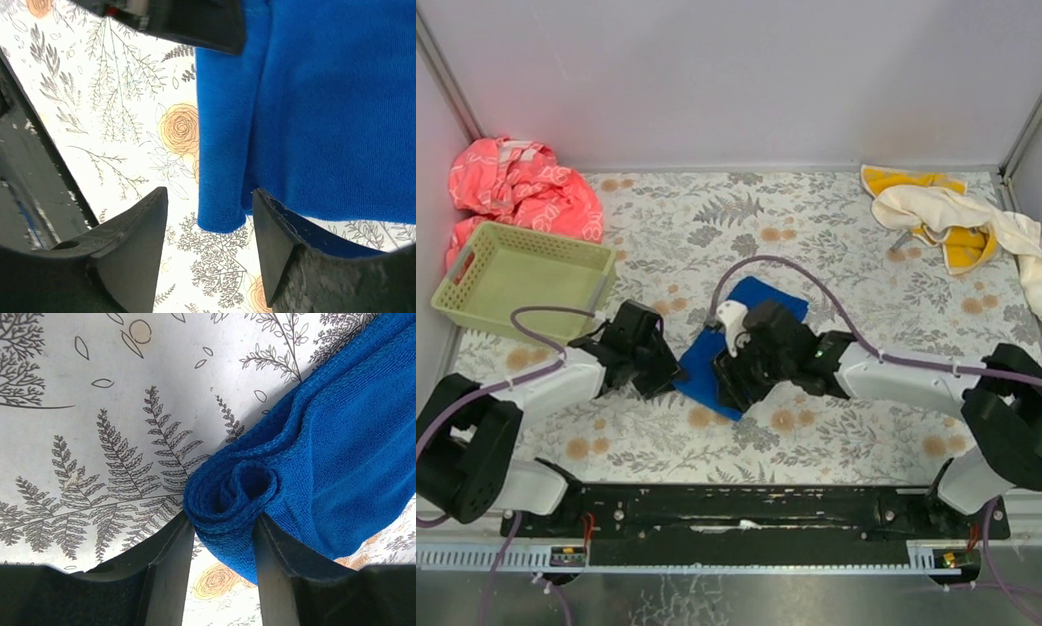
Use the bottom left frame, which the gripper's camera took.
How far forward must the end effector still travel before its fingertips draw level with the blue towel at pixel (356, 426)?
Approx. 4.5 cm.
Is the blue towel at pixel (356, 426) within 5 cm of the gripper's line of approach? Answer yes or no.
No
